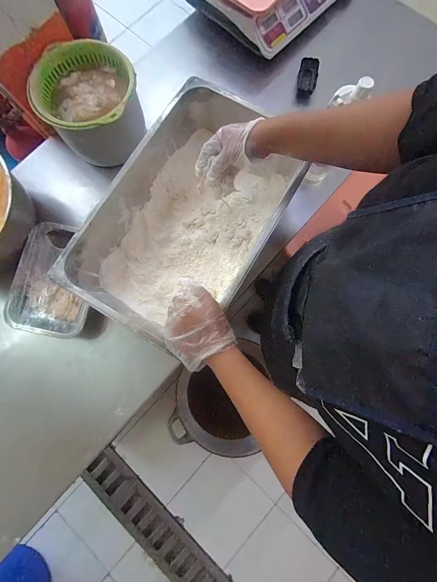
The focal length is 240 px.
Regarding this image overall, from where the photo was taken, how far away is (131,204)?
1.821 ft

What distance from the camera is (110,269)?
0.578 meters

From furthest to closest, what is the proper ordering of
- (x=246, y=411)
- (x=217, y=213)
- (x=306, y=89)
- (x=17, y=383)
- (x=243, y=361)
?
(x=17, y=383) > (x=306, y=89) > (x=217, y=213) > (x=243, y=361) > (x=246, y=411)

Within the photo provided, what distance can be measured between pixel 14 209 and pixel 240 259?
56.1 centimetres

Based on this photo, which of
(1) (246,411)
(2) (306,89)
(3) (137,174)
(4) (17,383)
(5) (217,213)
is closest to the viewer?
(1) (246,411)

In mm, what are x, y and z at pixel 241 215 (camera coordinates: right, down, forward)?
(57, -190, 598)

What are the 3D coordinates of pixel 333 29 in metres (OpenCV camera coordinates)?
(0.351, -0.801, 0.732)

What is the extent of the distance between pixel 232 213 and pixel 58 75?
20.54 inches

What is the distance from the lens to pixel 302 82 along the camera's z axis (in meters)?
0.662

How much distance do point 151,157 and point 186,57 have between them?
519 mm

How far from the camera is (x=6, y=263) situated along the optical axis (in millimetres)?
589

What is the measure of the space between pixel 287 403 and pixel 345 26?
1.078 m

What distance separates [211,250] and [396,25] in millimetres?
866

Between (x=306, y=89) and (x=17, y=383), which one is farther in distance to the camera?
(x=17, y=383)

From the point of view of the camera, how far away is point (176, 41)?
0.753 meters

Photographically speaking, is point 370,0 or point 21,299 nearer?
point 21,299

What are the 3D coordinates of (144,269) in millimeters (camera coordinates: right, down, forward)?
(-183, -53, 593)

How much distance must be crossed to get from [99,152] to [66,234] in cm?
23.8

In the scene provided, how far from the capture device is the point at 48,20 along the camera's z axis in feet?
1.667

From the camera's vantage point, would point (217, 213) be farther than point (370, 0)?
No

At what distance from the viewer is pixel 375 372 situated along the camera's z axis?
301 millimetres

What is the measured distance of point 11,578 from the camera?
100.8cm

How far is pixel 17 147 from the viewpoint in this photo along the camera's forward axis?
74.2 cm
